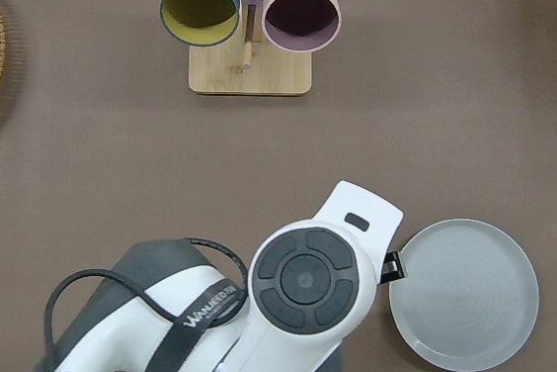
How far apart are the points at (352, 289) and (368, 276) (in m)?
0.025
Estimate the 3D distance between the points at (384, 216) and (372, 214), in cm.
1.0
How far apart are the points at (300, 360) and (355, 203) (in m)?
0.180
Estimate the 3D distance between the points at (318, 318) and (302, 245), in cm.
4.6
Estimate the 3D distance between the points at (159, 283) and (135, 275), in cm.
1.7
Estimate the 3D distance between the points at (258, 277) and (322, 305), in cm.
4.4
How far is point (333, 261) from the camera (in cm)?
43.3
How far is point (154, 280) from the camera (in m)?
0.478
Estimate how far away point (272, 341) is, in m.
0.430
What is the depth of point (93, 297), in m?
0.477
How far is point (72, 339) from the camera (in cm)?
45.3
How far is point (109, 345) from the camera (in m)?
0.463
